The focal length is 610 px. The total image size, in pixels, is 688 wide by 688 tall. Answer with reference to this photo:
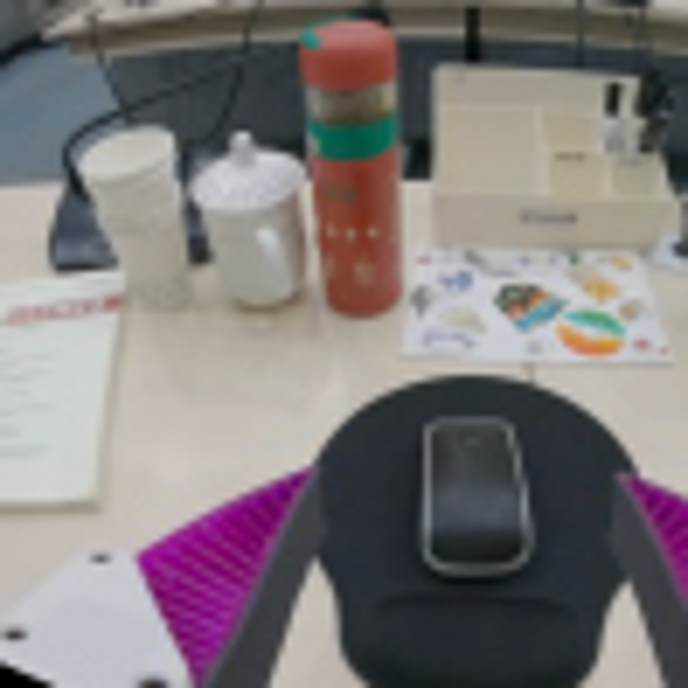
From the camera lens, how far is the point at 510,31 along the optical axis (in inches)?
53.34

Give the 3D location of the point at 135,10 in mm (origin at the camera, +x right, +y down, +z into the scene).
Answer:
(-665, -935, 1526)

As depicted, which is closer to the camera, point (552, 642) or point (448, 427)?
point (552, 642)

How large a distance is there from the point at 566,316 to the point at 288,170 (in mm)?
250

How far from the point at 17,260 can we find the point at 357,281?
40.2 centimetres

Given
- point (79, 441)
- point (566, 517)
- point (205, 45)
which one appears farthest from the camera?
point (205, 45)

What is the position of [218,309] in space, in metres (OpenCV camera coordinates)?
(-0.108, -0.027, 0.514)

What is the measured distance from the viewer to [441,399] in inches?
16.44

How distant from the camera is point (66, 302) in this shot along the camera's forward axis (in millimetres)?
522

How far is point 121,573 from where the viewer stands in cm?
10.5

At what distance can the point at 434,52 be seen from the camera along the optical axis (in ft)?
5.70

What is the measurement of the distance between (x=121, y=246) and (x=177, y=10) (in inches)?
51.81

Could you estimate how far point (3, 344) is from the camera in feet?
1.60

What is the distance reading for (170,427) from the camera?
1.399ft

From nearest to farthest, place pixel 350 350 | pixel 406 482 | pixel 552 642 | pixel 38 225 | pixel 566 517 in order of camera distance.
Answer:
pixel 552 642, pixel 566 517, pixel 406 482, pixel 350 350, pixel 38 225

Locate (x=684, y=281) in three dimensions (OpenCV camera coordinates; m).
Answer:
(0.304, -0.050, 0.485)

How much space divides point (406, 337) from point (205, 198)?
18.7cm

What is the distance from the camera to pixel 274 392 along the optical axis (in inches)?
17.48

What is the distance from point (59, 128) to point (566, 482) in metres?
3.14

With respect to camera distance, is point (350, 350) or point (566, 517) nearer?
point (566, 517)

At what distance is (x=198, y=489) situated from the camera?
0.39m

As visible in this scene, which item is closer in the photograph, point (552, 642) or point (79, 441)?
point (552, 642)

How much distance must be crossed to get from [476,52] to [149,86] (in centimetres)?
107.5
